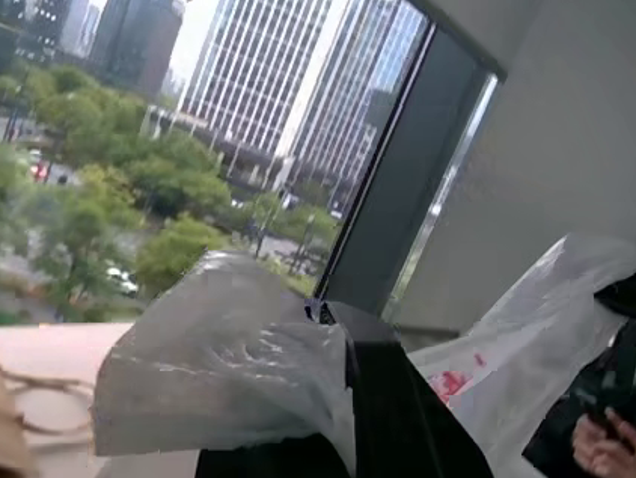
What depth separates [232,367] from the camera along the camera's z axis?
66 millimetres

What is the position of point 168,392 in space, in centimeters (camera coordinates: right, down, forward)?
(-1.8, 1.8, 6.8)

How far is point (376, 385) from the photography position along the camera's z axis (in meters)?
0.063

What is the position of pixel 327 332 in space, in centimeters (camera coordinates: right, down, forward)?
(0.1, 1.0, 6.6)

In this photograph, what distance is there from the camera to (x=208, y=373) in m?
0.066

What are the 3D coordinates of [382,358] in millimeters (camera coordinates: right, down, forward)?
(7, 13, 65)

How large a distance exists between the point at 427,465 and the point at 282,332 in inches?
0.81

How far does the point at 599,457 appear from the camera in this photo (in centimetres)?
93.0

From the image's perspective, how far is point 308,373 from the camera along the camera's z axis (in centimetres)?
6.3

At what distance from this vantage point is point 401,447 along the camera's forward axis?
0.060 m

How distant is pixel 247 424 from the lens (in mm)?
63

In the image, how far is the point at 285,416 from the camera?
0.203 ft

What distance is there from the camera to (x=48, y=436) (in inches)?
15.82
